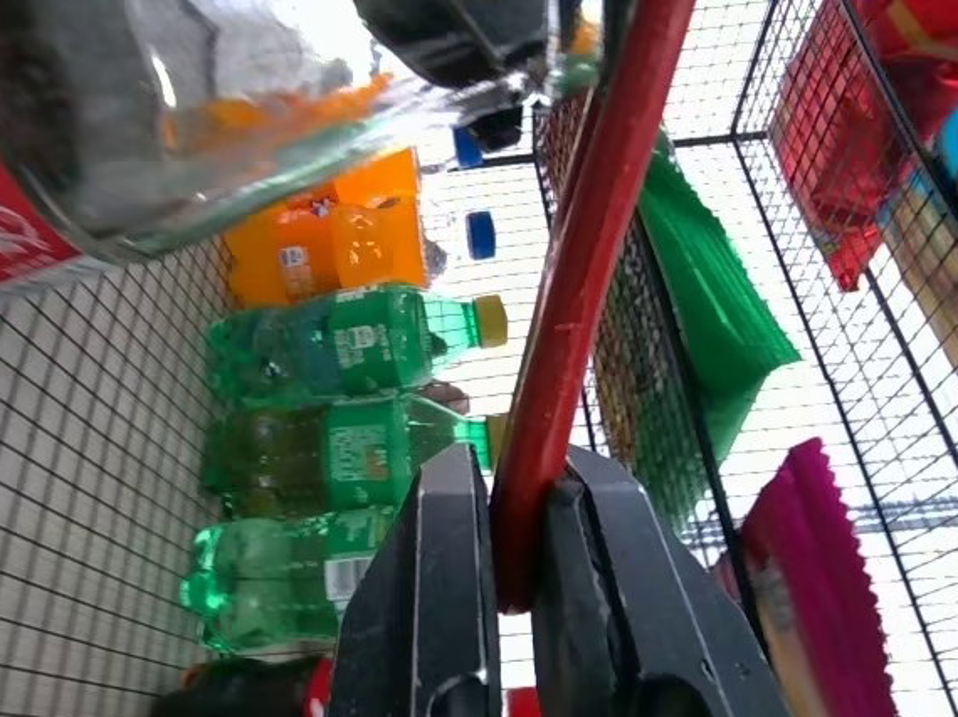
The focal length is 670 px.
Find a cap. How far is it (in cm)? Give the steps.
Position in the image: (489, 309)
Edge pixels: (486, 295), (497, 346)
Size in the image = sqrt((497 - 486)^2 + (346 - 295)^2) = 52 px
Actual size: about 2.9 cm
Depth = focal length * actual size / size in the image = 670 * 2.9 / 52 = 37.4 cm
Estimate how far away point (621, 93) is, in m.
0.068
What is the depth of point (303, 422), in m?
0.346
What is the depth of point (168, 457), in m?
0.320
